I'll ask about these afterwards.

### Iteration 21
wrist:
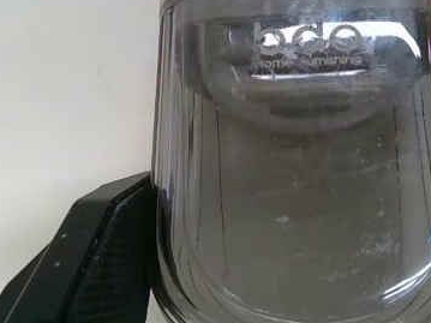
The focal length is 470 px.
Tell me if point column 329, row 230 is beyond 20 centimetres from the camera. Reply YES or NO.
NO.
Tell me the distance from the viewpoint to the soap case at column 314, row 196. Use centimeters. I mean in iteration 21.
8.7

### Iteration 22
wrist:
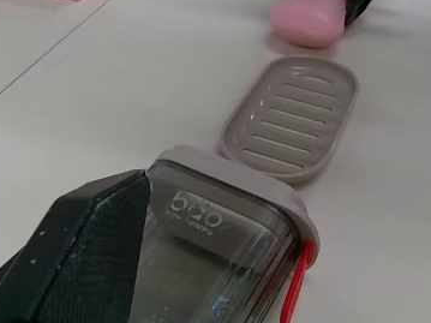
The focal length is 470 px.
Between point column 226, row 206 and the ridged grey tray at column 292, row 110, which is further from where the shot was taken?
ridged grey tray at column 292, row 110
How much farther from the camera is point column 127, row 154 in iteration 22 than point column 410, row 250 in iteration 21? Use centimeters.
17.8
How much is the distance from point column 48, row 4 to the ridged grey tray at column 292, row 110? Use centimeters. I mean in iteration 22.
23.2
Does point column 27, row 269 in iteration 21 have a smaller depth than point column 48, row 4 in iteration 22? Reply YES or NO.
YES.
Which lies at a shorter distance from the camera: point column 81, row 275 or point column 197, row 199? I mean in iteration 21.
point column 81, row 275
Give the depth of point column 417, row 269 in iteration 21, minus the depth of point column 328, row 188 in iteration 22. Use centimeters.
-15.1
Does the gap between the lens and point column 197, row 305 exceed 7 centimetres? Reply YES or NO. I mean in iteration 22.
YES.
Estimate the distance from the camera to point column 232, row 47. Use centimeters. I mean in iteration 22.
32.5
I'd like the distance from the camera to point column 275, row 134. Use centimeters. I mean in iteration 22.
25.6
